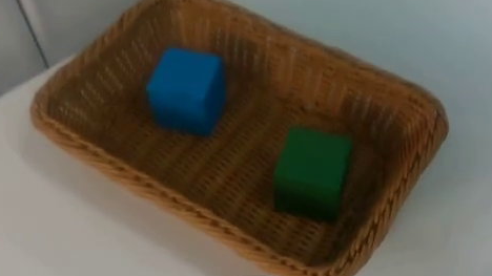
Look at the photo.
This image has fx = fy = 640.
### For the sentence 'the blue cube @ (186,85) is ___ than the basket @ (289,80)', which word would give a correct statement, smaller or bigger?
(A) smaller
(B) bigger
(A) smaller

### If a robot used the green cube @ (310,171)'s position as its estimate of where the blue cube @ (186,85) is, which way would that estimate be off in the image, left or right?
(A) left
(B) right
(B) right

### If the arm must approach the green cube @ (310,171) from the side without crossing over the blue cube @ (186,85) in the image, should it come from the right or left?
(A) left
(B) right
(B) right

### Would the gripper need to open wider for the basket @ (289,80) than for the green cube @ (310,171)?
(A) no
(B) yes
(B) yes

